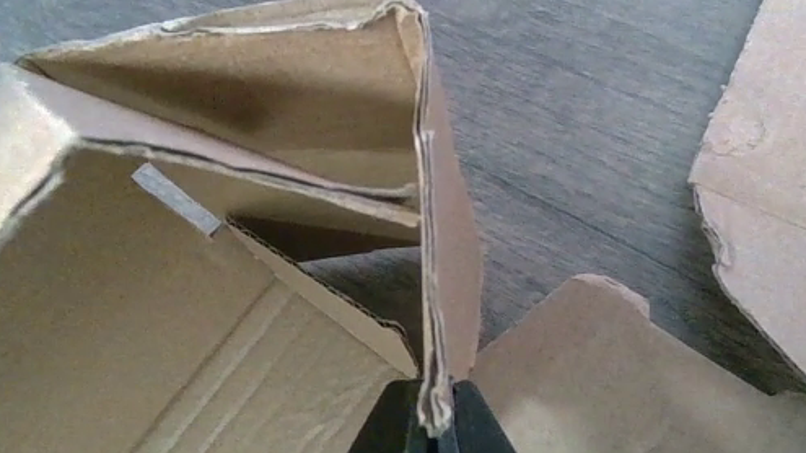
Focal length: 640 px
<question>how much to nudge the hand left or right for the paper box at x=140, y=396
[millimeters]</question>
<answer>Left: 62 mm.</answer>
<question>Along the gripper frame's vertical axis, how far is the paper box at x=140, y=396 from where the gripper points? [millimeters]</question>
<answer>Down: 28 mm.</answer>
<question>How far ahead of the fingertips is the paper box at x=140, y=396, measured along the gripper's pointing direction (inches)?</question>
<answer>1.3 in.</answer>
